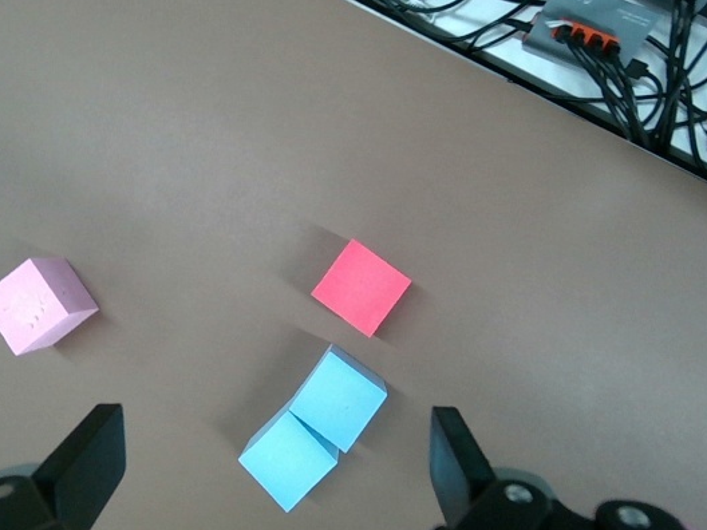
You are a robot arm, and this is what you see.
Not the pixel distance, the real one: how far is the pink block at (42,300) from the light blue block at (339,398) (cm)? 27.1 cm
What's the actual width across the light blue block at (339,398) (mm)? 62 mm
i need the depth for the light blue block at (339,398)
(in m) 0.431 m
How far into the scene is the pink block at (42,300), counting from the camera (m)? 0.452 m
